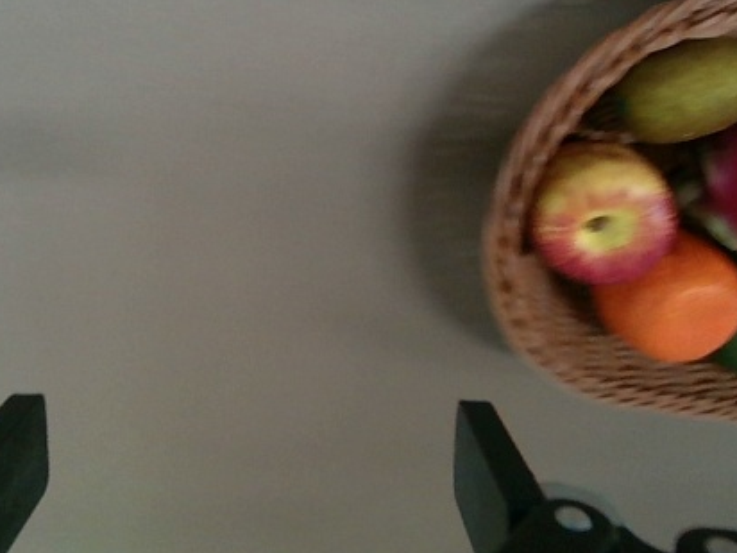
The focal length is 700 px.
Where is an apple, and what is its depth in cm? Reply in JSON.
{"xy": [605, 222], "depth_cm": 33.8}
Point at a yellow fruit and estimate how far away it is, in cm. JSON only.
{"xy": [693, 88], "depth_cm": 31.9}
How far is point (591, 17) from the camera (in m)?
0.371
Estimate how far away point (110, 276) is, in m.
0.417
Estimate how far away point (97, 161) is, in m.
0.388
